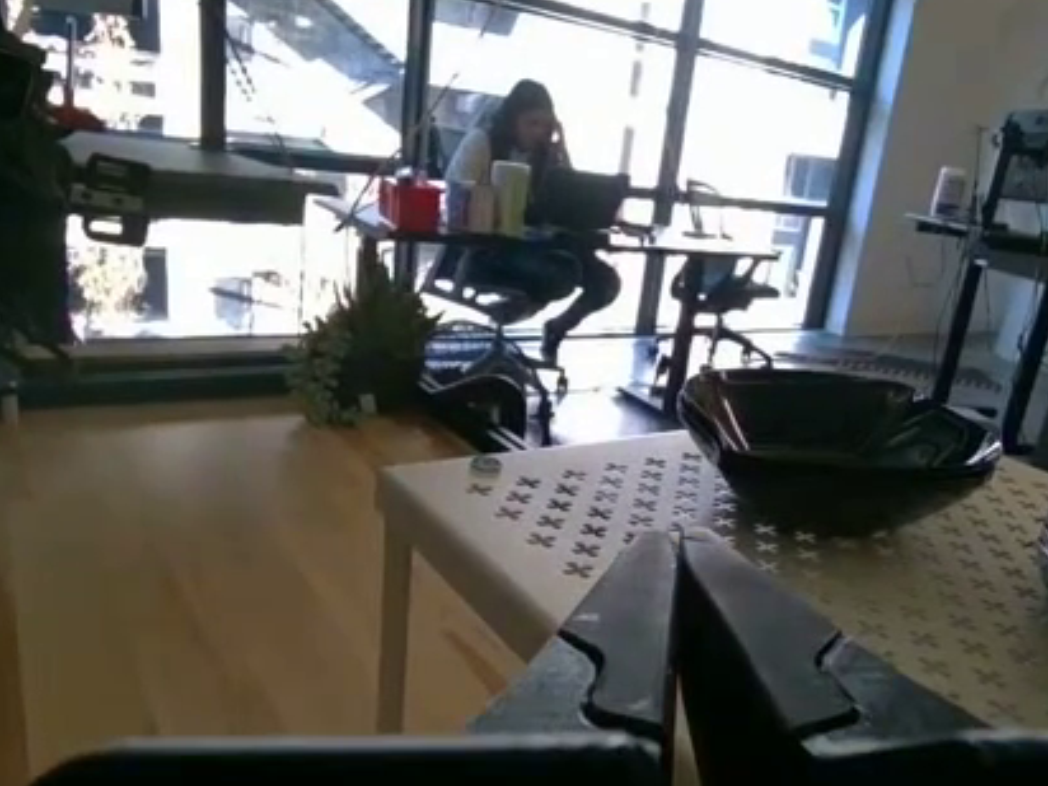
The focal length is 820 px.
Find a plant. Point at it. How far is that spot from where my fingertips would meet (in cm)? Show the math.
Where the fingertips would meet: pixel (682, 562), depth ~ 10.9 cm
Plant: pixel (359, 352), depth ~ 69.3 cm
Ahead = object depth - fingertip depth = 69.3 - 10.9 = 58.4 cm
Right of the fingertips ~ -21.5 cm
Down from the fingertips ~ -7.8 cm
Distance = sqrt(ahead**2 + right**2 + down**2) = sqrt(58.4**2 + (-21.5)**2 + (-7.8)**2) = 62.7 cm
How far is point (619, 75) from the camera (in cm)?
414.1
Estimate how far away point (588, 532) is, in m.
0.219
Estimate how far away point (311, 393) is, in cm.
69.7
